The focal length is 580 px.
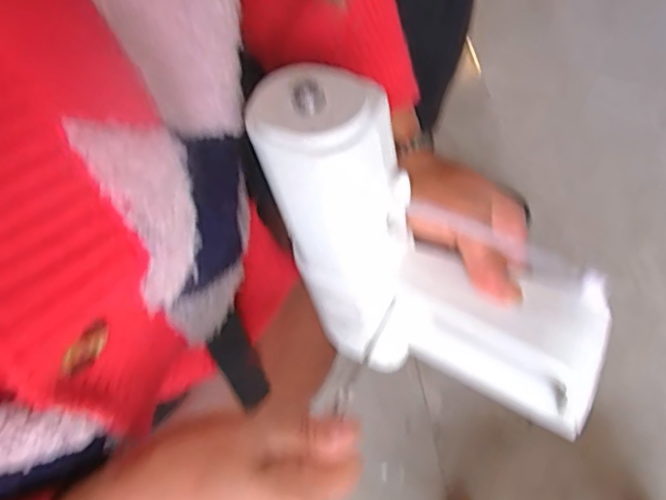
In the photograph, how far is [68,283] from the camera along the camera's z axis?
0.709 feet

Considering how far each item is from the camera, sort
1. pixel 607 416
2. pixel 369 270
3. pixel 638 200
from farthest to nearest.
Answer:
pixel 638 200 > pixel 607 416 > pixel 369 270

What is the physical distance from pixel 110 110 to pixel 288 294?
33.3cm

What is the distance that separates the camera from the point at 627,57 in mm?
824

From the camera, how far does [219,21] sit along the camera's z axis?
10.43 inches

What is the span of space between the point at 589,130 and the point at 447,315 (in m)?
0.614

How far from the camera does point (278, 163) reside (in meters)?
0.269

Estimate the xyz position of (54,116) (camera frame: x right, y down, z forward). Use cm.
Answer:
(-9.6, -4.7, 21.1)

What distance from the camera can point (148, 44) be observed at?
0.819ft

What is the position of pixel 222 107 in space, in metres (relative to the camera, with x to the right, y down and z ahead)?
(-0.052, -0.068, 0.284)

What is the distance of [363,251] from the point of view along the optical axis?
0.993 feet

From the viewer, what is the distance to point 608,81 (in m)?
0.825

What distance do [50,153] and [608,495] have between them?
0.674 m

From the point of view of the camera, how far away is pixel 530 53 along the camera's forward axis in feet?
2.853

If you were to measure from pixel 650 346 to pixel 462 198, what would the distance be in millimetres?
537

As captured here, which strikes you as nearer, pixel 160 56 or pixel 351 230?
pixel 160 56

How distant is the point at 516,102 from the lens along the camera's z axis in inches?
33.84

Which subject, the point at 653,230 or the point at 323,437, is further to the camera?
the point at 653,230

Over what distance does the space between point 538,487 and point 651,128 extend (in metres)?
0.518

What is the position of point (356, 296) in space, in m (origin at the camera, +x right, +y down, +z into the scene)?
(0.014, 0.027, 0.336)

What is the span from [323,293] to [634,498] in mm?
518

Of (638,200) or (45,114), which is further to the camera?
(638,200)

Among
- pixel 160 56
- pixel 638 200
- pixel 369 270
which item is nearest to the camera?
pixel 160 56
